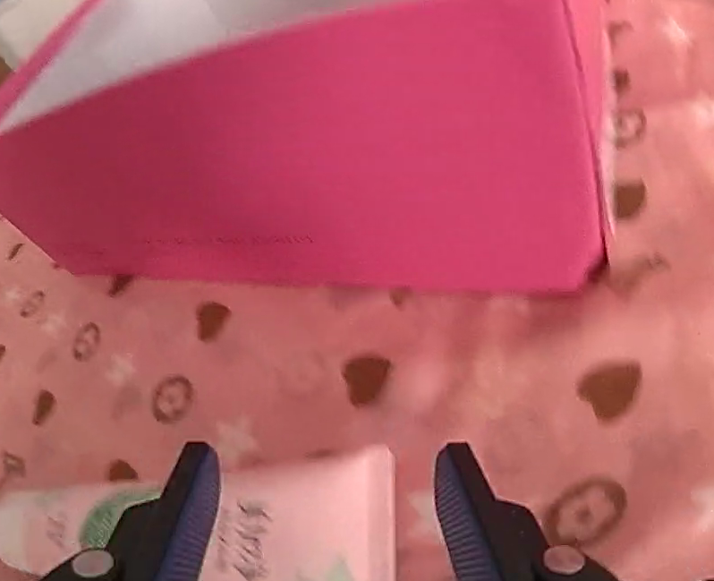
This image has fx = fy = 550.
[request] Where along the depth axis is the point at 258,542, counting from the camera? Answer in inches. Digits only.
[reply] 5.3
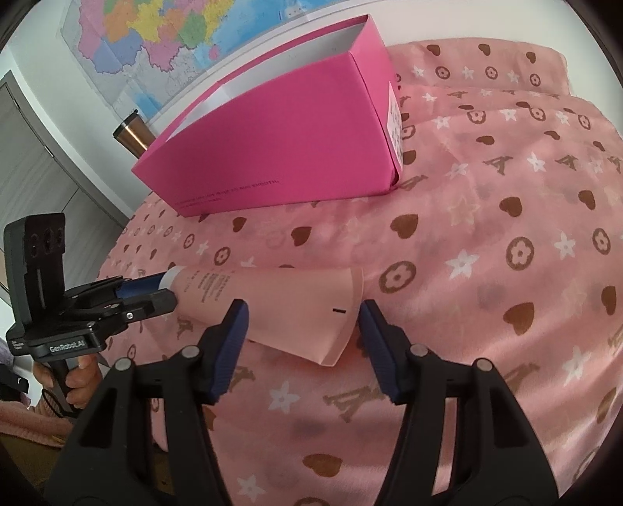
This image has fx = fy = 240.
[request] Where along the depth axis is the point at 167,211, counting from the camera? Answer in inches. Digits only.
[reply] 14.3
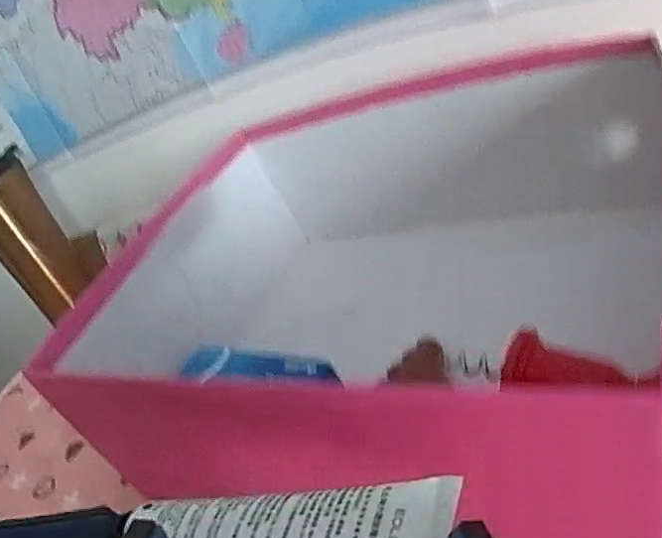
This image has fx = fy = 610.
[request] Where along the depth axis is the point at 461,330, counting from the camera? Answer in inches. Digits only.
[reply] 12.6
